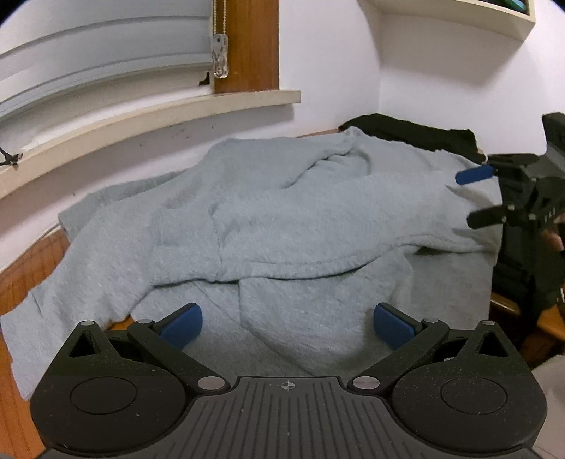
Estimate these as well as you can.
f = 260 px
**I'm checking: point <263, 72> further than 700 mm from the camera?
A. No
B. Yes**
A

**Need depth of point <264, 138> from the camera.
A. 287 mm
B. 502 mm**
B

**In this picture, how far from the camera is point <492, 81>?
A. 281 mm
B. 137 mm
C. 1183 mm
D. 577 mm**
D

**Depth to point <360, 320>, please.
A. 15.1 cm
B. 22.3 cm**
A

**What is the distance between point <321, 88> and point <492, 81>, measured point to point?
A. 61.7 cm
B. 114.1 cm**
A

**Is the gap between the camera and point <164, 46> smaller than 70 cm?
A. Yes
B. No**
A

